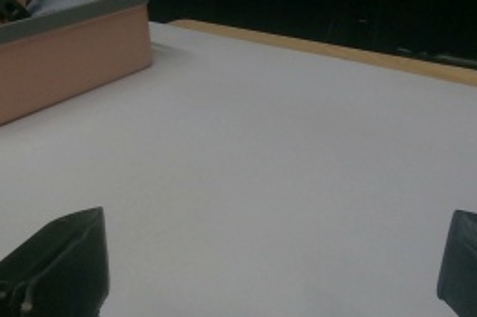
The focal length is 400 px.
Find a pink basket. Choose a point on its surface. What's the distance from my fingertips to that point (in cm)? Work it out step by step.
Where the fingertips would meet: pixel (264, 231), depth ~ 11.2 cm
Pink basket: pixel (29, 67), depth ~ 38.7 cm
Ahead = object depth - fingertip depth = 38.7 - 11.2 = 27.5 cm
Right of the fingertips ~ -21.0 cm
Down from the fingertips ~ -14.5 cm
Distance = sqrt(ahead**2 + right**2 + down**2) = sqrt(27.5**2 + (-21.0)**2 + (-14.5)**2) = 37.5 cm
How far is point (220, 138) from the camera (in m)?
0.346
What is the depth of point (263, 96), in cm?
40.4
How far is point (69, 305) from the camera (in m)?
0.074
